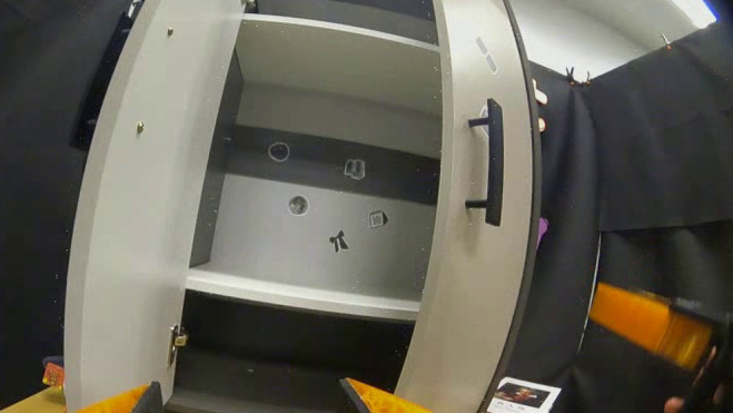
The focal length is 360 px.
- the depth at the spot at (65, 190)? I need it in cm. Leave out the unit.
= 78.7
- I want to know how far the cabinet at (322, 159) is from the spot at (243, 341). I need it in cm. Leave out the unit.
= 44.5
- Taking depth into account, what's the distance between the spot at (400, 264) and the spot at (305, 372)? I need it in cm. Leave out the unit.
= 31.6
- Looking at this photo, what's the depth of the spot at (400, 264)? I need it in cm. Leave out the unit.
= 75.5
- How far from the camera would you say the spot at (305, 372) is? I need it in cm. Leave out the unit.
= 60.4
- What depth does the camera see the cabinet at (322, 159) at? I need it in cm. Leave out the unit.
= 71.9
